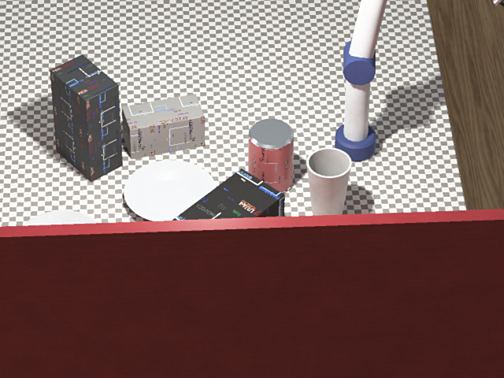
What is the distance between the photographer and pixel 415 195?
3.396m

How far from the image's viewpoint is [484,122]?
4.800 metres

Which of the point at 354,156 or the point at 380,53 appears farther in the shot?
the point at 380,53

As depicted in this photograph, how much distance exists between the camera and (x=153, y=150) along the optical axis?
136.13 inches

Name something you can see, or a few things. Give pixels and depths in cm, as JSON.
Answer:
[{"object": "plate", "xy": [166, 189], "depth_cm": 339.9}, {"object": "can", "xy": [272, 153], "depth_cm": 332.7}]

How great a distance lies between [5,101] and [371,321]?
1.029m

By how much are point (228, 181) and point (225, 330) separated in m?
0.577

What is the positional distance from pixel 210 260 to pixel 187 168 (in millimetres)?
742

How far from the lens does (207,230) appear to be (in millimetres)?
2655

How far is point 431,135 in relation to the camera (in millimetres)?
3507

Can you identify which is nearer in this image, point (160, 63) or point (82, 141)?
point (82, 141)

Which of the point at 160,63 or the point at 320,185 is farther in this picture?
the point at 160,63

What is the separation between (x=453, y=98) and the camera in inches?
191.39

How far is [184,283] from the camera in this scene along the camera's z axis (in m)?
2.719

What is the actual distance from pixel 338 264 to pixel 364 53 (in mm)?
683

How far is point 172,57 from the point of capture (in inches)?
143.95

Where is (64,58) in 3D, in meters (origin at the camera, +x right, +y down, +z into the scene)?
(-0.330, -0.230, 3.652)

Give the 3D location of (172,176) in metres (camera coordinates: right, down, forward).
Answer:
(-0.131, -0.021, 3.418)
